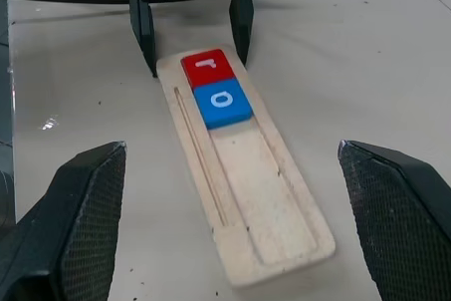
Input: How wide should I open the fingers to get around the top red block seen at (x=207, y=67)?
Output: 32 mm
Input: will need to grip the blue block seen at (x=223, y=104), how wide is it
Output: 32 mm
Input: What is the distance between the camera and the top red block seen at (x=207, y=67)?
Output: 280 mm
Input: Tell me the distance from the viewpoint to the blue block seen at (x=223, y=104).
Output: 260 mm
